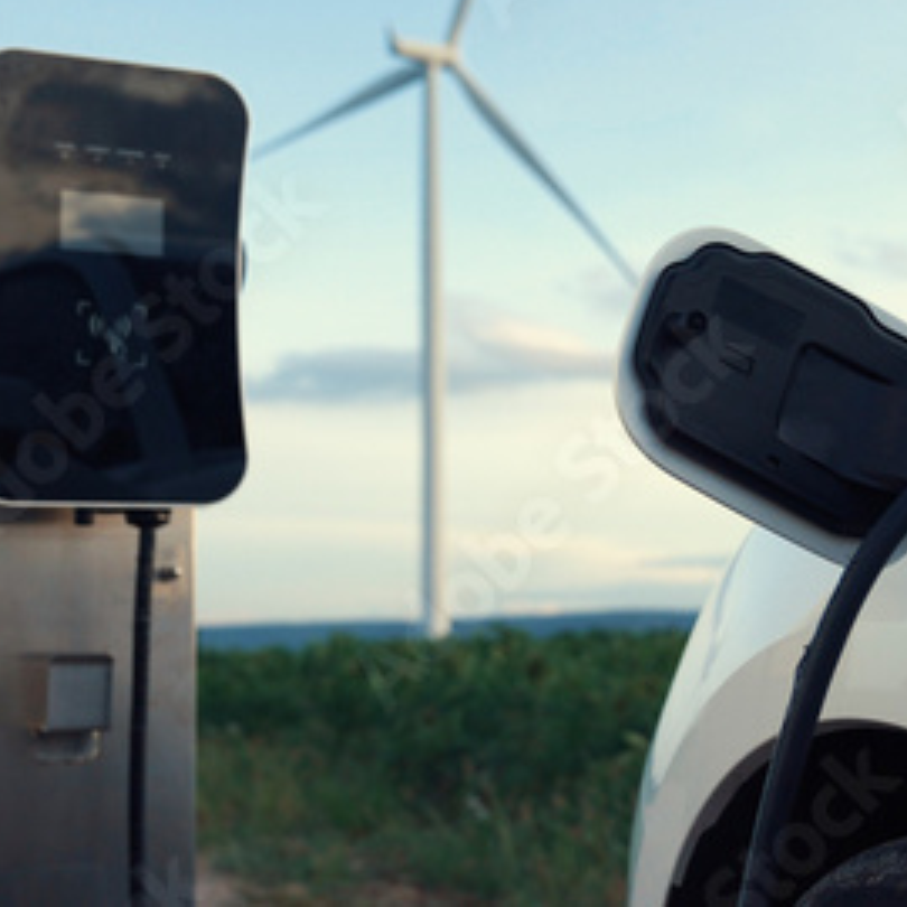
The depth of the black display screen on charger is 7.7 ft.
Seen from the camera, pixel (777, 361) lies at a depth of 4.9 ft.
The estimated depth of pixel (112, 767) from the camera is 8.0 ft.
The estimated distance from pixel (75, 482) to the black display screen on charger seen at (105, 283) is 0.6 ft.
Relative to the camera, pixel (152, 774) sits at a depth of 8.0 ft.
Measured from the camera, pixel (75, 482) is 7.6 ft away.
Pixel (777, 361) lies at a distance from pixel (112, 767) of about 3.7 ft.
